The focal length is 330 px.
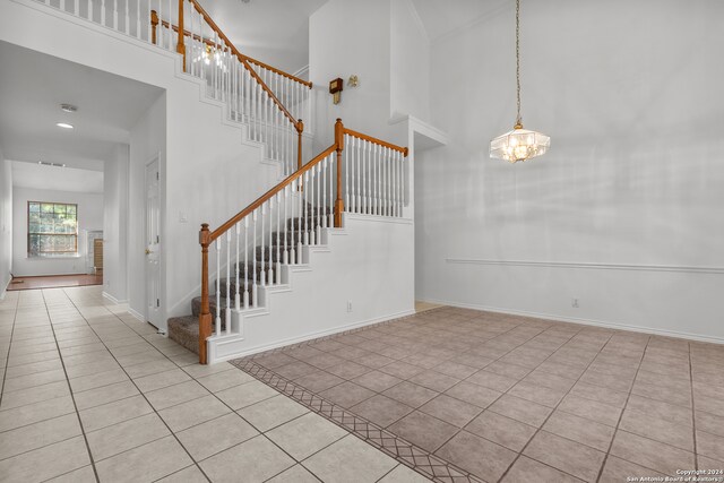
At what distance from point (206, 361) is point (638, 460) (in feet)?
10.4

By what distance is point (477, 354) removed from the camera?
10.9 feet

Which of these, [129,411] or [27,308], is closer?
[129,411]

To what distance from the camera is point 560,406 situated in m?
2.27

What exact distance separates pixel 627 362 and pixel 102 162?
391 inches

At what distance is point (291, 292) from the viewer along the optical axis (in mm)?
3641

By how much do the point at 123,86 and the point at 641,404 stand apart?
18.9ft

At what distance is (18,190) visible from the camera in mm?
11438

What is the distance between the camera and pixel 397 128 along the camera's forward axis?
5.28 m

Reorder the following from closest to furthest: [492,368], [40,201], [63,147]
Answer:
[492,368], [63,147], [40,201]

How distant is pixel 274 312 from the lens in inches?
137

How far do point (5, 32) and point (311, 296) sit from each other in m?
3.77

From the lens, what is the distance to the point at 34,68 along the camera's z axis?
3396mm

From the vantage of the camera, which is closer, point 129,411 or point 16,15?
point 129,411

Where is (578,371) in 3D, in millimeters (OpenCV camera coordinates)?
(1932, 1160, 2908)

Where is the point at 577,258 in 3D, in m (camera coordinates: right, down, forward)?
(3.05, 0.24, 4.62)

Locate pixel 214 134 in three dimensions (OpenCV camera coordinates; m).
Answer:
(-1.92, -1.40, 4.25)

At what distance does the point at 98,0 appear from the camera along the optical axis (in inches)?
217

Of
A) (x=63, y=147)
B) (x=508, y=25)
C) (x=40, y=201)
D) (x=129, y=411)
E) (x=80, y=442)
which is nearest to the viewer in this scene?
(x=80, y=442)

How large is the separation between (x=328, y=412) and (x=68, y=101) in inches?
195

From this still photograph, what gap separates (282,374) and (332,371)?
425mm

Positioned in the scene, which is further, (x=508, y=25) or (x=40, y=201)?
(x=40, y=201)

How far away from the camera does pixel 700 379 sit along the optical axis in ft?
8.93
